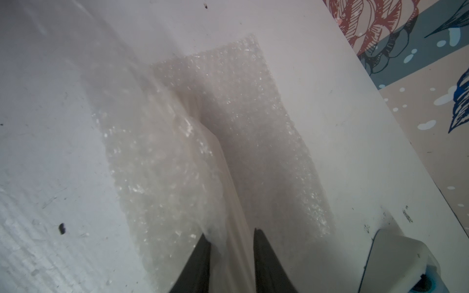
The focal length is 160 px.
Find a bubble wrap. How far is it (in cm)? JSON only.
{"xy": [222, 78], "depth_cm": 19.8}
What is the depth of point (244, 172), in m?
0.186
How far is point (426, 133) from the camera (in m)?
0.362
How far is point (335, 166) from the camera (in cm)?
24.6
